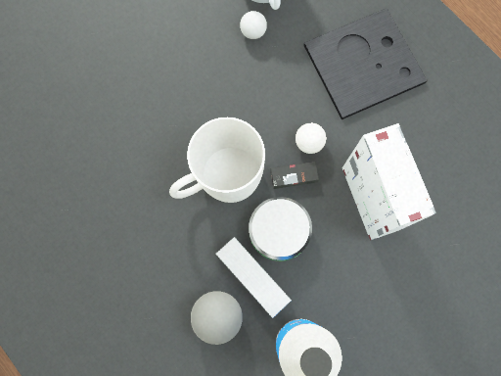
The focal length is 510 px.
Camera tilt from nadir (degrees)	12°
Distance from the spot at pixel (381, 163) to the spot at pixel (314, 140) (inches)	5.6 in
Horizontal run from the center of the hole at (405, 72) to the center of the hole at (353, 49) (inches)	3.2 in
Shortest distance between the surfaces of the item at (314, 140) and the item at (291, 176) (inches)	0.5 in
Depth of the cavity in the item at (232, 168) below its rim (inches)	4.1 in
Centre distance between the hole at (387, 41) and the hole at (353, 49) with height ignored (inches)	2.0 in
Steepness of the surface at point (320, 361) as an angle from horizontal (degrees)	0°
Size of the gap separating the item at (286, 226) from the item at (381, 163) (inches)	2.8 in
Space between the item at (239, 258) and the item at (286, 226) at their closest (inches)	0.4 in
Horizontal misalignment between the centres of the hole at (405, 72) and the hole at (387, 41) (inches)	2.1 in
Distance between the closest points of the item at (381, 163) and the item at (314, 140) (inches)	1.5 in
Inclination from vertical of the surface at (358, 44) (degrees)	89°
